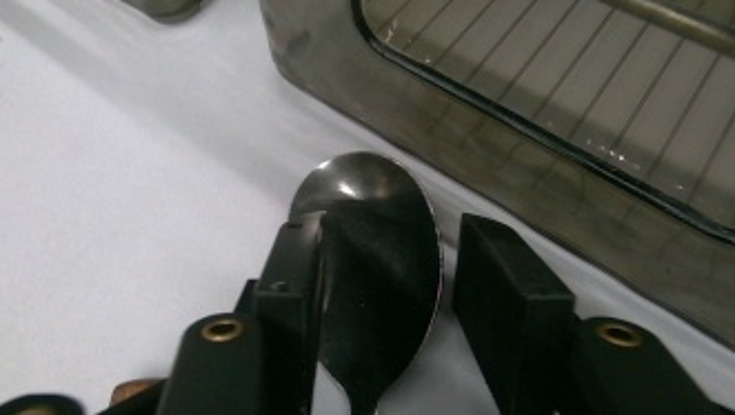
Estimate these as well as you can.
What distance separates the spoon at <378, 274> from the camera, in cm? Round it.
I'd estimate 9 centimetres.
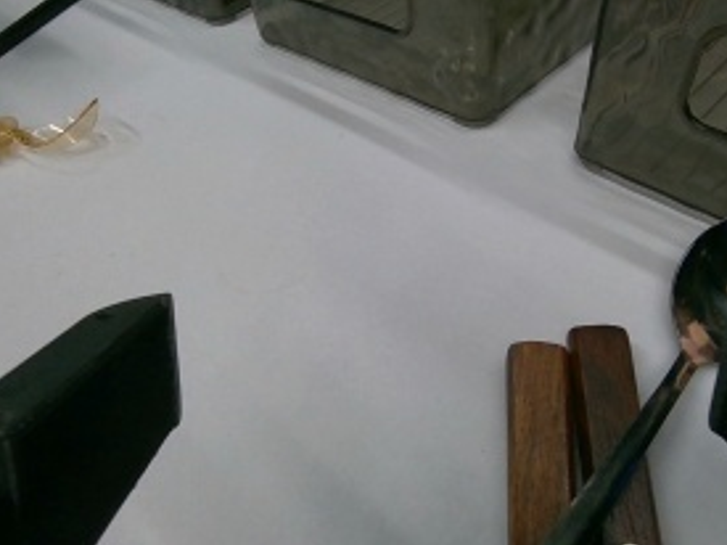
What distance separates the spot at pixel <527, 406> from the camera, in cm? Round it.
I'd estimate 14 centimetres.
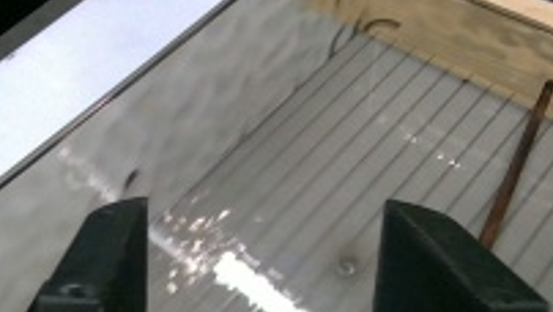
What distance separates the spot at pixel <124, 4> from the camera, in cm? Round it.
I'd estimate 34 centimetres.
